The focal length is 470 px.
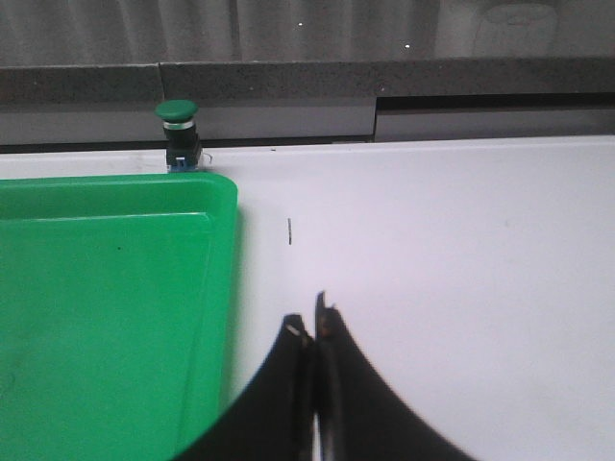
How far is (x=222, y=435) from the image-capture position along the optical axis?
6.7 centimetres

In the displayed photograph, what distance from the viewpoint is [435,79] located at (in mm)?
499

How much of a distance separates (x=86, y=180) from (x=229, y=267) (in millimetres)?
179

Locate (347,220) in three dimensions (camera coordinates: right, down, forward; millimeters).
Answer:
(37, 1, 413)

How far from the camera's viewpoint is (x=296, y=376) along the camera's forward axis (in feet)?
0.272

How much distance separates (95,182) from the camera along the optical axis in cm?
40.4

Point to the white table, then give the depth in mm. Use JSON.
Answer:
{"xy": [452, 241], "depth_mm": 385}

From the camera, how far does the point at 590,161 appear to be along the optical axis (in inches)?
19.68

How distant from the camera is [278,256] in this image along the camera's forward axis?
1.208 ft

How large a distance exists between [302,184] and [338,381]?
1.275 ft

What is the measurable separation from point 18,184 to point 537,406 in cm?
41.4

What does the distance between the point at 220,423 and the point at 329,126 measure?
48.9 cm

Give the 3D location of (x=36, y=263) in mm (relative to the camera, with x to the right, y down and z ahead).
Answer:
(-201, 33, 359)

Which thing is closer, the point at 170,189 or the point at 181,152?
the point at 170,189

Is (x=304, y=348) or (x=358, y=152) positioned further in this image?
(x=358, y=152)

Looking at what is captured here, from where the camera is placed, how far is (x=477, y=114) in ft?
1.775

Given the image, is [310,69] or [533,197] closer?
[533,197]

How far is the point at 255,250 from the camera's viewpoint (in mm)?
375
